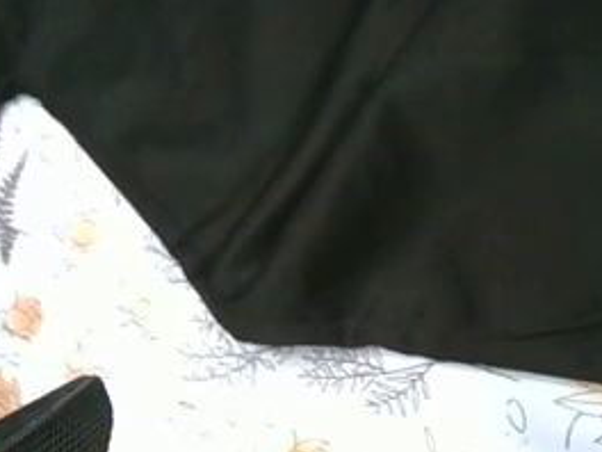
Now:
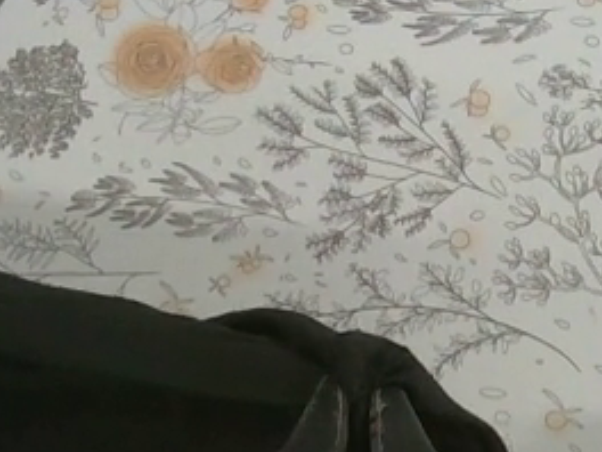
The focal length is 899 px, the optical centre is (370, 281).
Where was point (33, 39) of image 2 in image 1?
out of view
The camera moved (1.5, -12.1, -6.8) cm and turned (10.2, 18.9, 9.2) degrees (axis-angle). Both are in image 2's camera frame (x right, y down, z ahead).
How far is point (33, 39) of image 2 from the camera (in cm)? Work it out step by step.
In image 1: out of view, so can't triangulate
Depth by eye ≈ 44.8 cm
